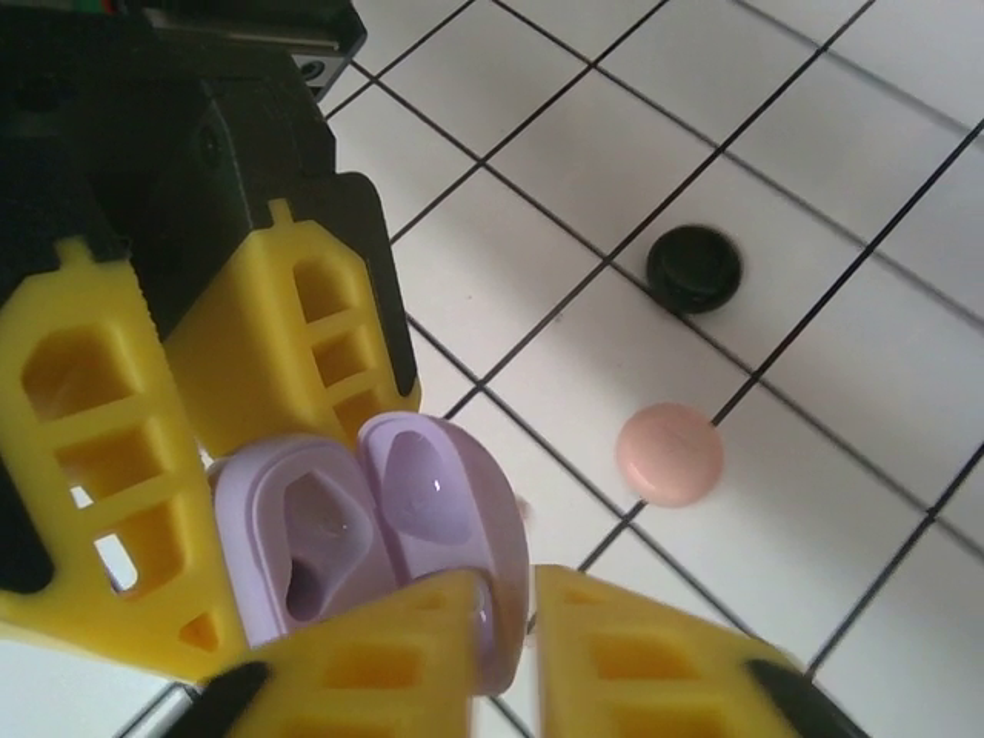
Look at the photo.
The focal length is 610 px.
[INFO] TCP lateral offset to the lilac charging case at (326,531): left by 27 millimeters
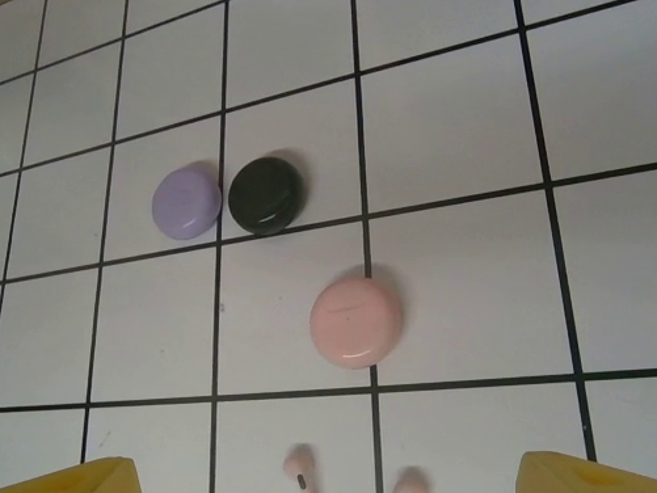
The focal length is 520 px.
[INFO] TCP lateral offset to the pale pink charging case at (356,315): right by 18 millimeters
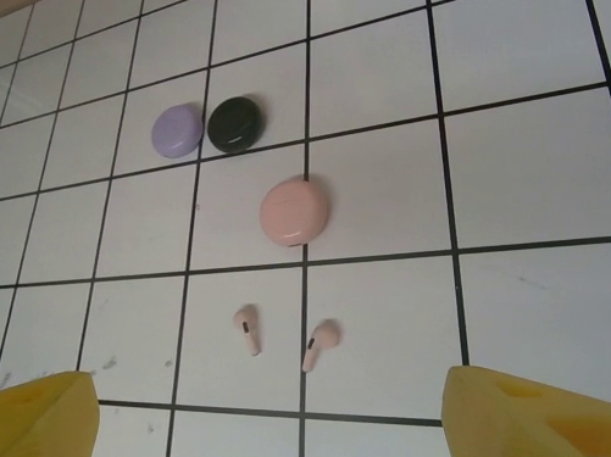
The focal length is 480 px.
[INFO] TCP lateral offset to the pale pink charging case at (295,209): right by 23 millimeters
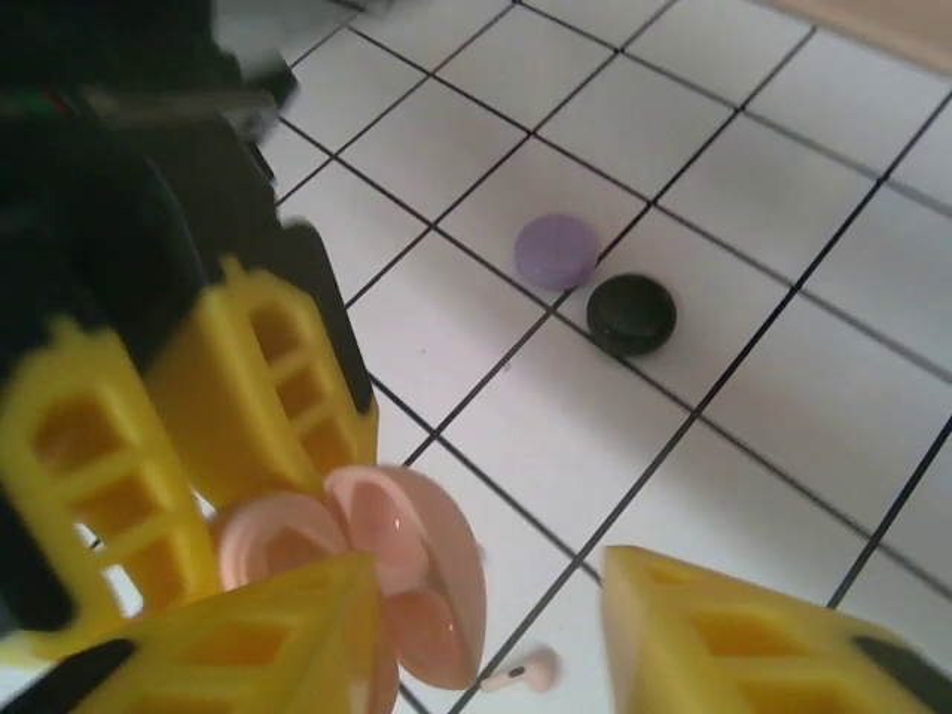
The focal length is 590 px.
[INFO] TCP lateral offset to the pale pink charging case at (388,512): left by 17 millimeters
